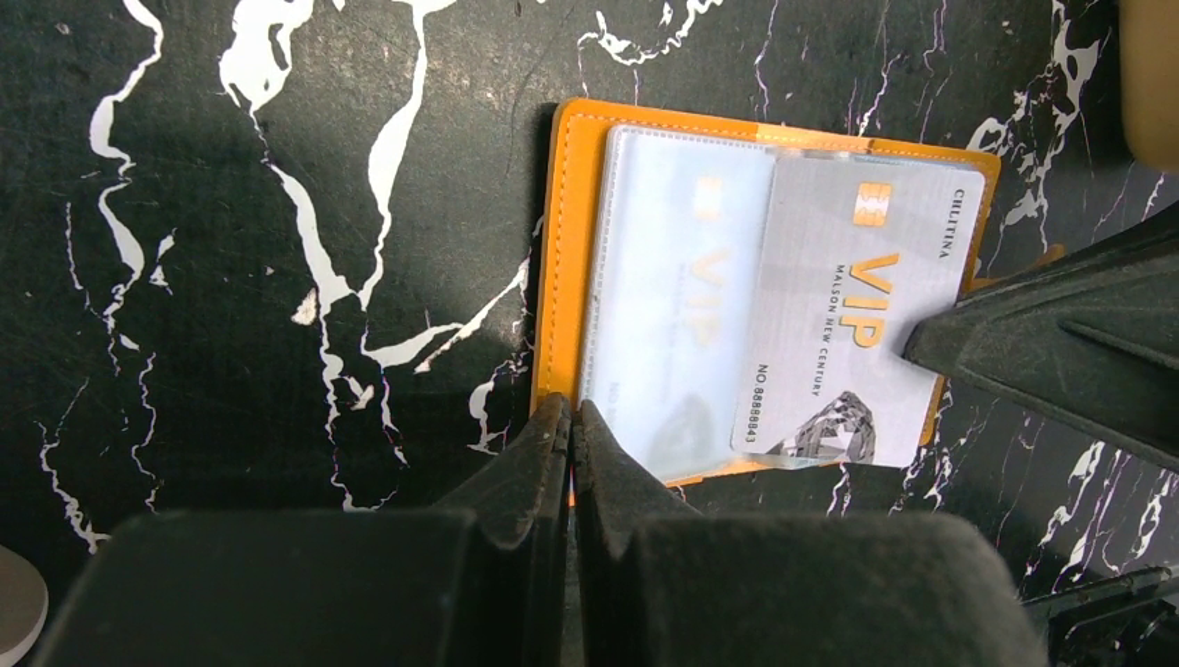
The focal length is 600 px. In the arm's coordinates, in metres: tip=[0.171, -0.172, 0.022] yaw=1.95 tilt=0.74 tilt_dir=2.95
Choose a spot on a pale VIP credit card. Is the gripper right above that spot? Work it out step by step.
Pale VIP credit card: at (686, 181)
Going straight down, the gripper lands at: (555, 399)
Error right in the image ≈ 0.029 m
Error up in the image ≈ 0.055 m
Image right, in the arm's axes = (cos(yaw), sin(yaw)) = (cos(1.95), sin(1.95)) = (-0.370, 0.929)
Image up, in the arm's axes = (-sin(yaw), cos(yaw)) = (-0.929, -0.370)
Move = error right × image right + error up × image up = 0.029 × (-0.370, 0.929) + 0.055 × (-0.929, -0.370) = (-0.062, 0.007) m
New position = tip + move = (0.171, -0.172) + (-0.062, 0.007) = (0.109, -0.165) m
Distance to move = √((-0.062)² + 0.007²) = 0.062 m
Lined up (within 0.02 m)? 0.062 ≥ 0.02, so no
